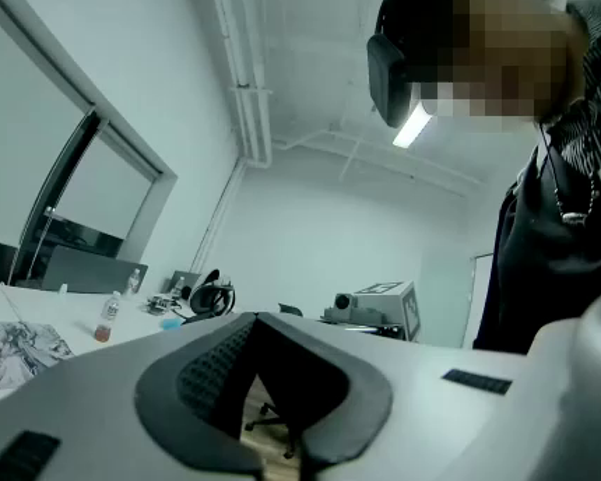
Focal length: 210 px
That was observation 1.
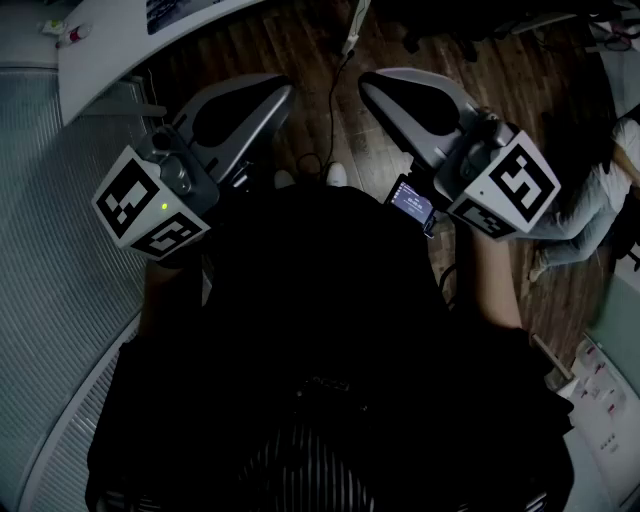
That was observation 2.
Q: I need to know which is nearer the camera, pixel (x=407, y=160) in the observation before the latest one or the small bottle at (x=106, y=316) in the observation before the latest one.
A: small bottle at (x=106, y=316) in the observation before the latest one
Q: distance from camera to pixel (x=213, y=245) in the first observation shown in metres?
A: 2.60
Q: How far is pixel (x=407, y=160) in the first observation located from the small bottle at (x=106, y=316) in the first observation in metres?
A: 4.05
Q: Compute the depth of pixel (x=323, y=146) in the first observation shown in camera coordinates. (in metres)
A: 3.10
